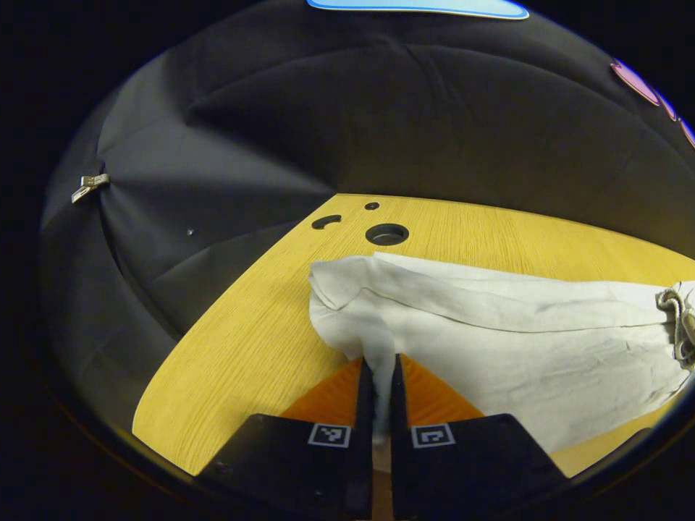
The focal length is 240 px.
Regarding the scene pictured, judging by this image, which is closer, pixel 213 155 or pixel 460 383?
pixel 460 383

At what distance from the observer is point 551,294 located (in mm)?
147

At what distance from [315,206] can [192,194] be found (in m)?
0.269

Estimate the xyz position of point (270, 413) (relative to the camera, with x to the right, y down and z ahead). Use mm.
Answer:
(-54, 108, 111)

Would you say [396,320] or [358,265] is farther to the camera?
[358,265]

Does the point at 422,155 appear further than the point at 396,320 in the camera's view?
Yes

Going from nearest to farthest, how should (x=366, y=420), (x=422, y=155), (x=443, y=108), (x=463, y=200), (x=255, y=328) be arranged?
(x=366, y=420)
(x=255, y=328)
(x=443, y=108)
(x=422, y=155)
(x=463, y=200)

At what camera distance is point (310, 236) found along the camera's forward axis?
0.311m

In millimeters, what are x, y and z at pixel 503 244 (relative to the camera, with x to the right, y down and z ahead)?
(190, -24, 238)

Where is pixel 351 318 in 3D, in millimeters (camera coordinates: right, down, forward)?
(2, 48, 166)

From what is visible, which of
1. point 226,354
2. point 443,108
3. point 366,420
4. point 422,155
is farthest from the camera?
point 422,155

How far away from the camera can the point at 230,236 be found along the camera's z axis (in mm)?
470

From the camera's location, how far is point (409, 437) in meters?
0.057

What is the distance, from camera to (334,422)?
0.236 feet

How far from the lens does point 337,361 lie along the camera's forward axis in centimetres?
14.5

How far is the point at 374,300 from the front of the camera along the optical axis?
182 millimetres

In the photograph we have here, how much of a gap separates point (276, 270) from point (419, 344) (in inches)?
6.81

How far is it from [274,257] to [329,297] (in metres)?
0.121

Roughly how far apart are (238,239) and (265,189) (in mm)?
142

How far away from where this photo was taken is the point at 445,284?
0.174m

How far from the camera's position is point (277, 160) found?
37.8 cm

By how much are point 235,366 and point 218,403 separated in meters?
0.038

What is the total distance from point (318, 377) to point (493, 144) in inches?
13.55
